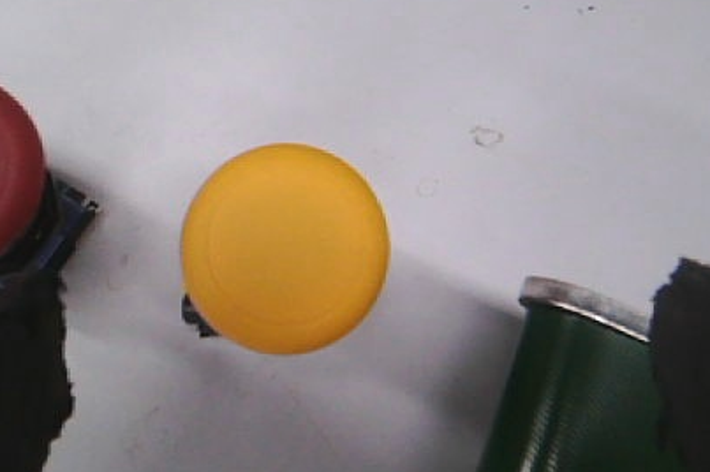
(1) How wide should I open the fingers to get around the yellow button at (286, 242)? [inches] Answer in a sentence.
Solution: The yellow button at (286, 242) measures 1.5 inches across.
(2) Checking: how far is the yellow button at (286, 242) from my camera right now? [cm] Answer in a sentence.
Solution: Along the camera's viewing axis, the yellow button at (286, 242) is 15.8 centimeters out.
